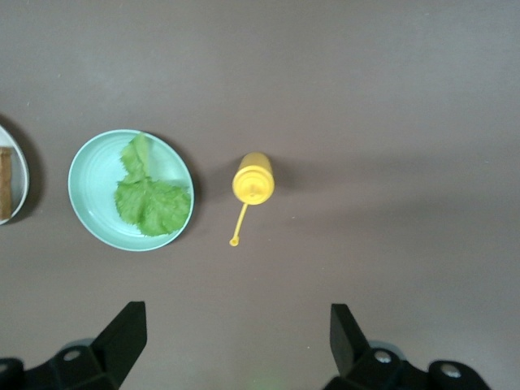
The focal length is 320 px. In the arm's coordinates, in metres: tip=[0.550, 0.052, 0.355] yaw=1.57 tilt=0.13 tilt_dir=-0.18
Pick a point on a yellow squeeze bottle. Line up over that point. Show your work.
Yellow squeeze bottle: pixel (253, 182)
Going straight down, the gripper lands at: (255, 203)
Offset right in the picture ≈ -0.001 m
Offset up in the picture ≈ 0.025 m
Picture right, in the arm's axes = (cos(yaw), sin(yaw)) = (cos(1.57), sin(1.57)) = (0.001, 1.000)
Picture up, in the arm's axes = (-sin(yaw), cos(yaw)) = (-1.000, 0.001)
Move = offset right × picture right + offset up × picture up = -0.001 × (0.001, 1.000) + 0.025 × (-1.000, 0.001) = (-0.025, -0.001) m
Goal = tip + move = (0.550, 0.052) + (-0.025, -0.001) = (0.525, 0.051) m
Length of the move = √((-0.025)² + (-0.001)²) = 0.025 m
Already lined up (within 0.02 m)? 0.025 ≥ 0.02, so no
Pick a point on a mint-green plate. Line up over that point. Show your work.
Mint-green plate: pixel (96, 171)
Going straight down, the gripper lands at: (255, 203)
Offset right in the picture ≈ -0.262 m
Offset up in the picture ≈ 0.017 m
Picture right, in the arm's axes = (cos(yaw), sin(yaw)) = (cos(1.57), sin(1.57)) = (0.001, 1.000)
Picture up, in the arm's axes = (-sin(yaw), cos(yaw)) = (-1.000, 0.001)
Move = offset right × picture right + offset up × picture up = -0.262 × (0.001, 1.000) + 0.017 × (-1.000, 0.001) = (-0.017, -0.262) m
Goal = tip + move = (0.550, 0.052) + (-0.017, -0.262) = (0.533, -0.210) m
Length of the move = √((-0.017)² + (-0.262)²) = 0.263 m
Already lined up (within 0.02 m)? 0.263 ≥ 0.02, so no
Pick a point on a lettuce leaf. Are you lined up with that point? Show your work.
Lettuce leaf: pixel (152, 205)
Going straight down, the gripper lands at: (255, 203)
Offset right in the picture ≈ -0.172 m
Offset up in the picture ≈ -0.039 m
Picture right, in the arm's axes = (cos(yaw), sin(yaw)) = (cos(1.57), sin(1.57)) = (0.001, 1.000)
Picture up, in the arm's axes = (-sin(yaw), cos(yaw)) = (-1.000, 0.001)
Move = offset right × picture right + offset up × picture up = -0.172 × (0.001, 1.000) + (-0.039) × (-1.000, 0.001) = (0.039, -0.172) m
Goal = tip + move = (0.550, 0.052) + (0.039, -0.172) = (0.589, -0.120) m
Length of the move = √(0.039² + (-0.172)²) = 0.176 m
Lined up (within 0.02 m)? 0.176 ≥ 0.02, so no
